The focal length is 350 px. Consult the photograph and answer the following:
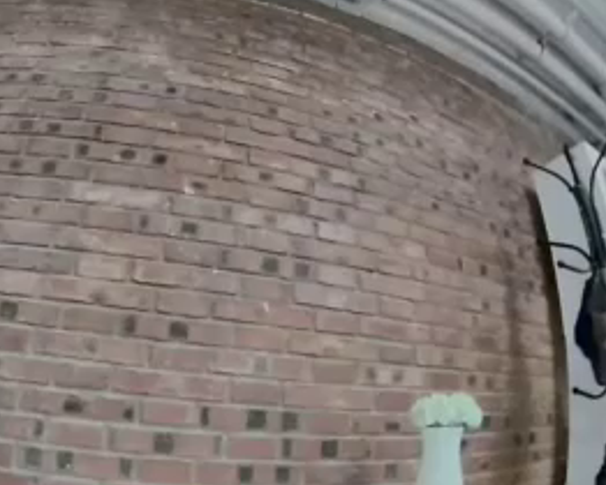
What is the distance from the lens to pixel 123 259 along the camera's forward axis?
2.206ft

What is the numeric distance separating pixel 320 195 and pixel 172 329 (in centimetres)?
52.8

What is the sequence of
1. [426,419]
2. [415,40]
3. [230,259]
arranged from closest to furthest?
1. [426,419]
2. [230,259]
3. [415,40]

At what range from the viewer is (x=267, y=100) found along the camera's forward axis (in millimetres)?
1026

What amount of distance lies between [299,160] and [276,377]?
0.581 metres

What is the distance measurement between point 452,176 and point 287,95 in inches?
24.67

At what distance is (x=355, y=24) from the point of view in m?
1.428

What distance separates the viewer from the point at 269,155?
942 mm

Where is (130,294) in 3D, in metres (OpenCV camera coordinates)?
(-0.353, 0.101, 0.651)

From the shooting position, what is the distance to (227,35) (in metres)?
1.087

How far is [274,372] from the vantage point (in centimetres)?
72.0

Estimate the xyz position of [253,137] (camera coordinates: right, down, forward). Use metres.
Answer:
(-0.126, -0.288, 0.945)

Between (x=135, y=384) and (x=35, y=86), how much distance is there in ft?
2.737

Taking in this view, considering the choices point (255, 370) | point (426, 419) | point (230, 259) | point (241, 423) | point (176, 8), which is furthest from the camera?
point (176, 8)

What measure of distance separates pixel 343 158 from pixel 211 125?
0.388m

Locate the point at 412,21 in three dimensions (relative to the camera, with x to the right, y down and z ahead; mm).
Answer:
(545, -1027, 1582)

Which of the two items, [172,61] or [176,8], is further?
[176,8]

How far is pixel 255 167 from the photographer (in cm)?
90.9

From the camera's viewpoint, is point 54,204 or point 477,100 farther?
point 477,100

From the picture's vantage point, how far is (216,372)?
666mm

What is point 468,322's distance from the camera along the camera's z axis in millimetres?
1034

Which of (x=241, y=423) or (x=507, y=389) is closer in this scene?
(x=241, y=423)

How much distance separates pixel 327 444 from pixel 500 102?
70.92 inches
